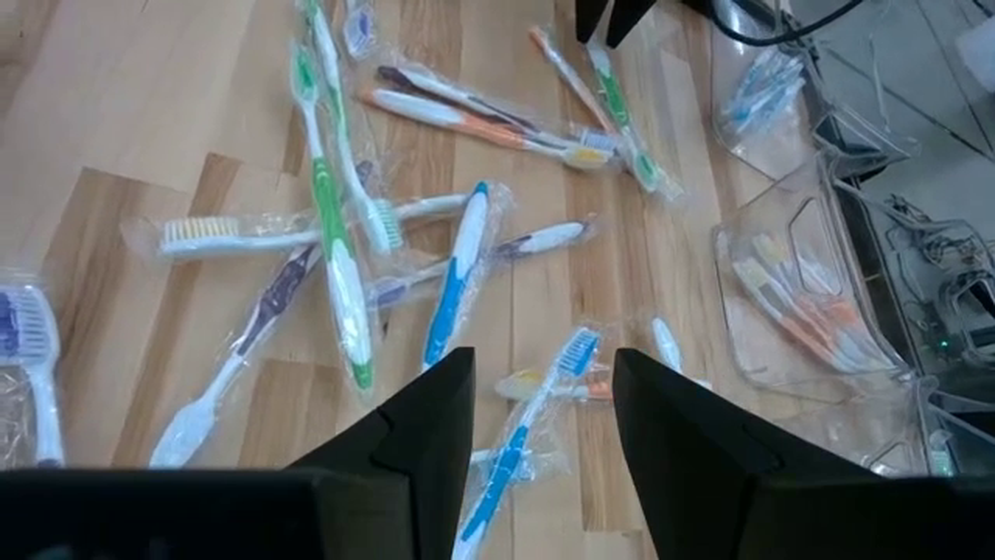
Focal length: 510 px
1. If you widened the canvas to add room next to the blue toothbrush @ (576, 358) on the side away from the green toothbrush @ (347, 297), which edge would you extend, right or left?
right
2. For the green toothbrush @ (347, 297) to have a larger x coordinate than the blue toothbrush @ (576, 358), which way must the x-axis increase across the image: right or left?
left
